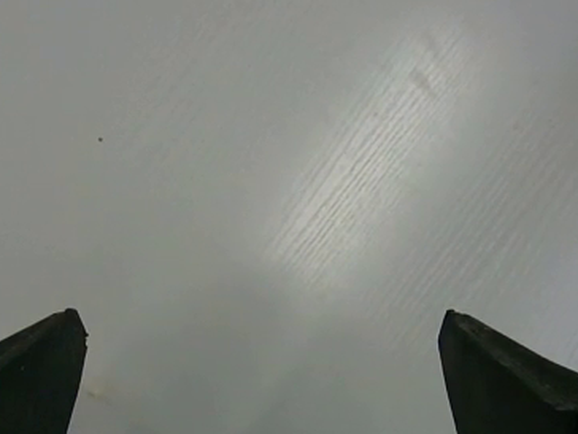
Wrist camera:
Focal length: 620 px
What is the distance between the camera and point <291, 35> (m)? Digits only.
0.382
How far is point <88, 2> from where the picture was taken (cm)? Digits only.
38.1
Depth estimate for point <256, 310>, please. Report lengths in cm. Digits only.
36.3
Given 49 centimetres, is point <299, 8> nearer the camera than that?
Yes
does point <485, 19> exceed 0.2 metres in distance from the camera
Yes
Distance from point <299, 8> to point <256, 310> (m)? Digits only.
0.184
